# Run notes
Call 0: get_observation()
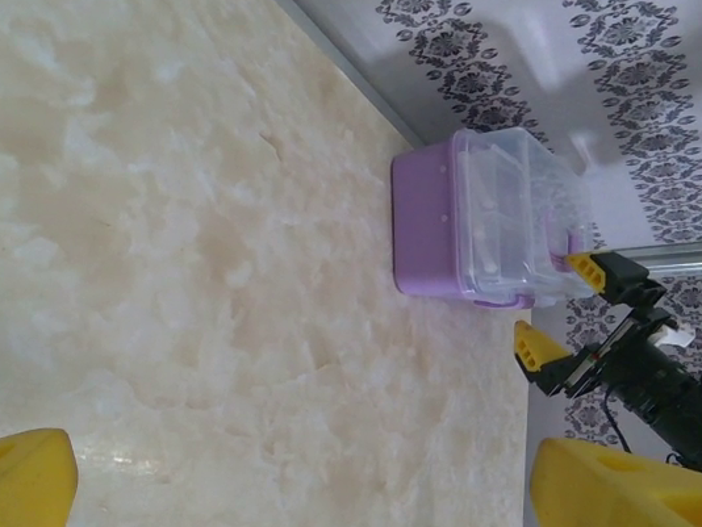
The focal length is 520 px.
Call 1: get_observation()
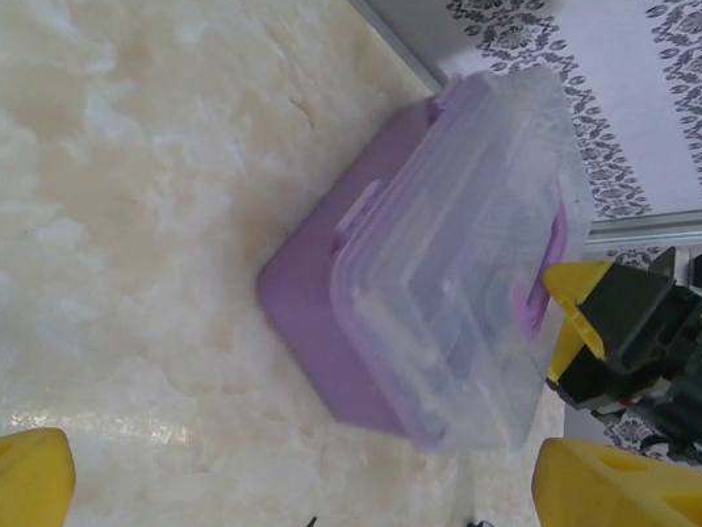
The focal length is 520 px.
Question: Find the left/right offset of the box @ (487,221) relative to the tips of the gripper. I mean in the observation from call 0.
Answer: right: 0.159 m

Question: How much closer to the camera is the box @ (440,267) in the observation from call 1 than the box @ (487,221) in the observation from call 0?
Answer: 0.165 m

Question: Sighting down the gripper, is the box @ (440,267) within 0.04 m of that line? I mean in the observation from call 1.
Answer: no

